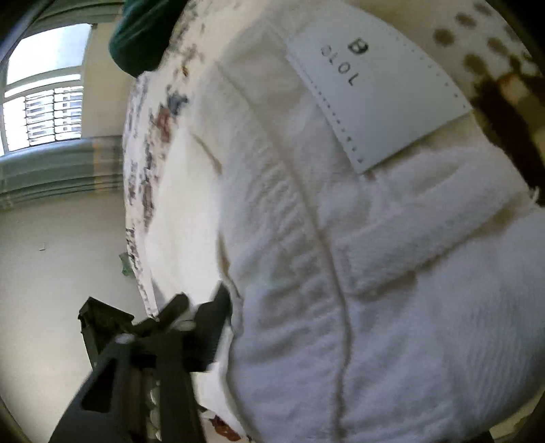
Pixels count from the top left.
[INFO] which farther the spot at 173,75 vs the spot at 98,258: spot at 98,258
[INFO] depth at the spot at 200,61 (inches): 11.1
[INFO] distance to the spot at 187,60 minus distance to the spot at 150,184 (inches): -9.1
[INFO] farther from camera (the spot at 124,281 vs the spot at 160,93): spot at 124,281
